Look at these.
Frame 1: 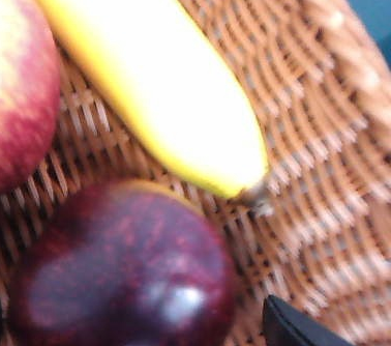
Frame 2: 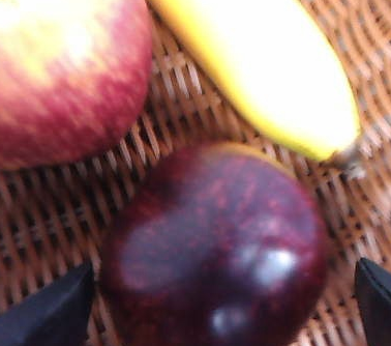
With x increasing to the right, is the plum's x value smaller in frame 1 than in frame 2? yes
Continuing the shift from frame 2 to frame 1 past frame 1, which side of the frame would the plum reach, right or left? left
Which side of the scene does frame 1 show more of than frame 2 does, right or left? right
